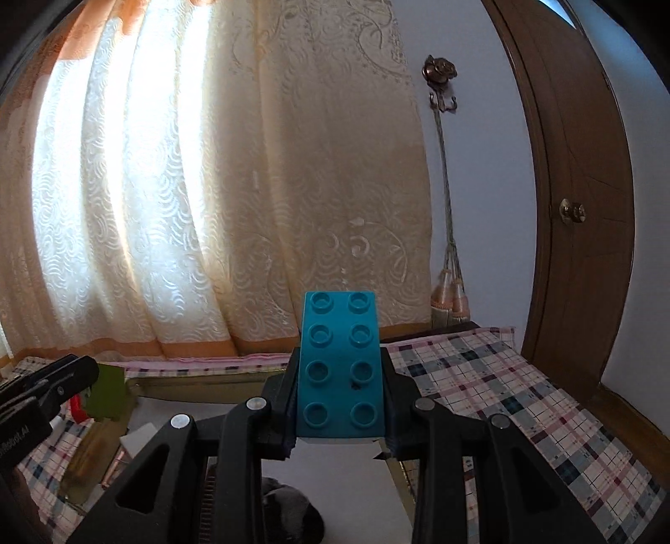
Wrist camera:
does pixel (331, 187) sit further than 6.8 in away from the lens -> yes
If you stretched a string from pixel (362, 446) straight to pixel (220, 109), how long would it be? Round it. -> 42 cm
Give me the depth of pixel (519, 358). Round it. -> 28 cm
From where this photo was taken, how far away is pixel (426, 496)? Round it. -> 4 cm
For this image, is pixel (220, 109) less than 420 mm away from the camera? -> yes
